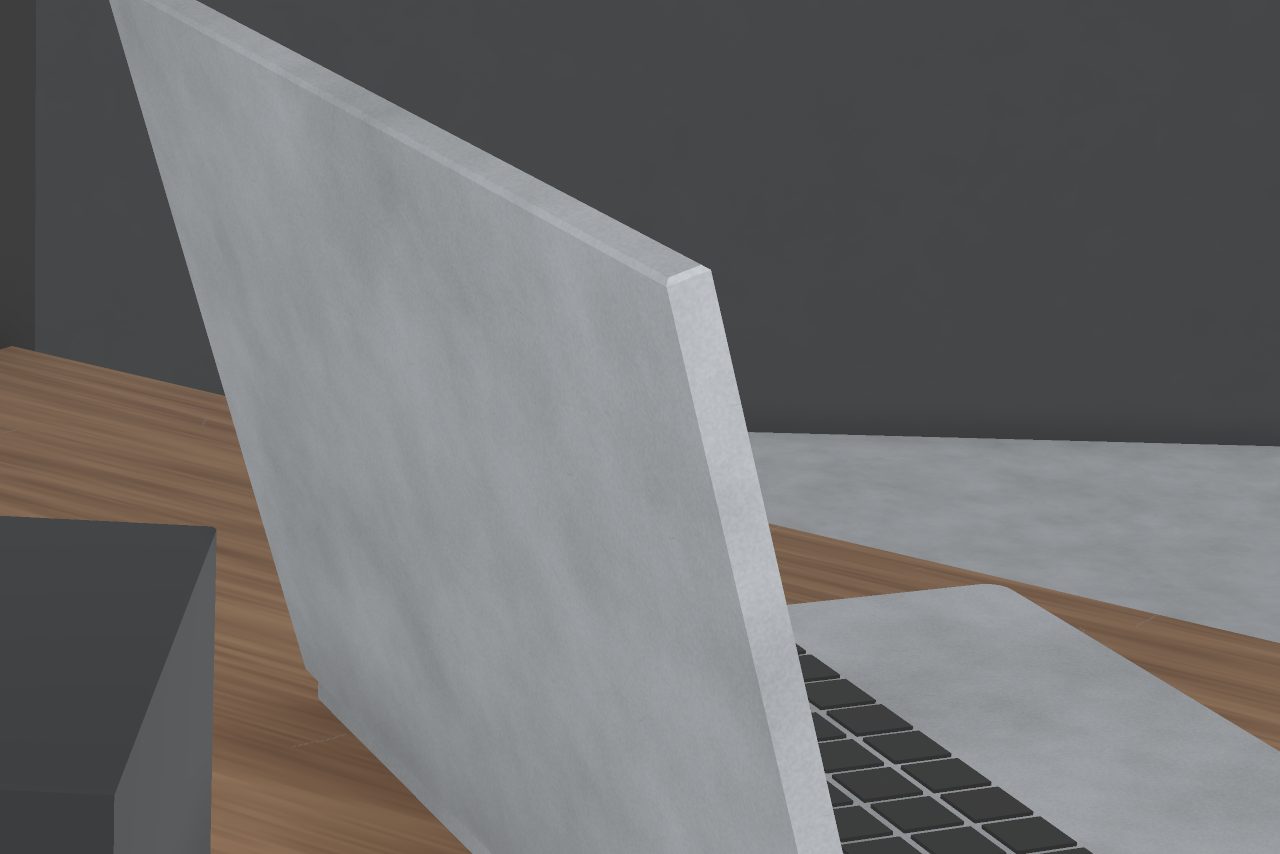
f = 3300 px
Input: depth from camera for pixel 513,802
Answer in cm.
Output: The depth is 71.7 centimetres.
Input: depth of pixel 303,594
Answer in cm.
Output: I'd estimate 82.9 centimetres.
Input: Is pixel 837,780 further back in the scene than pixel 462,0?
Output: no
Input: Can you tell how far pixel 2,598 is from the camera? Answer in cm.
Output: About 67.2 centimetres from the camera.
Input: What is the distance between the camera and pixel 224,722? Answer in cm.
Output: 84.0 centimetres.
